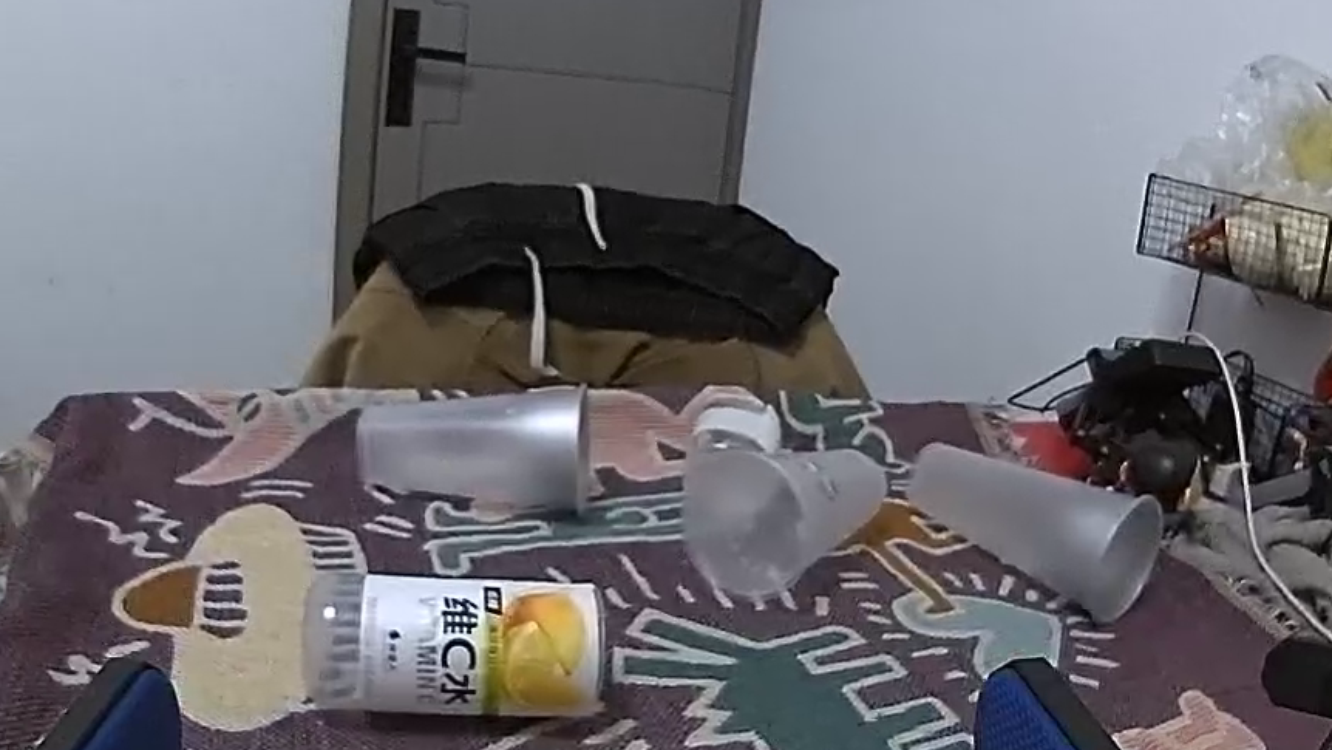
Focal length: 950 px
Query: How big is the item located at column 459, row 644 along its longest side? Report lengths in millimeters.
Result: 103 mm
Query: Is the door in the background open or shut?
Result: Shut
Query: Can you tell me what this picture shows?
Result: Three translucent cups and a labelled bottle or jar lie on their sides on a patterned purple cloth, with clothing draped behind it, a grey door in the background and a cluttered wire rack to the right.
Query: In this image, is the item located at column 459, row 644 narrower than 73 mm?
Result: Yep
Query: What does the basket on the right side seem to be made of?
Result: Black metal wire
